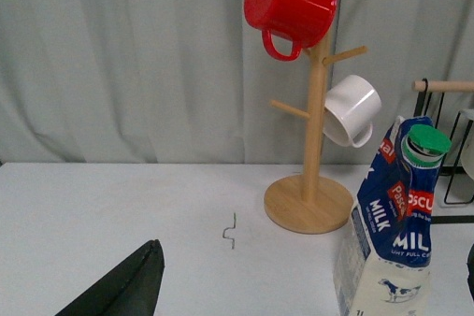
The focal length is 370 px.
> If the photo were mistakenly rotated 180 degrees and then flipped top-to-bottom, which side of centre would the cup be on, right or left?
Left
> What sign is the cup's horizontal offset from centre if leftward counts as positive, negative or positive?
Negative
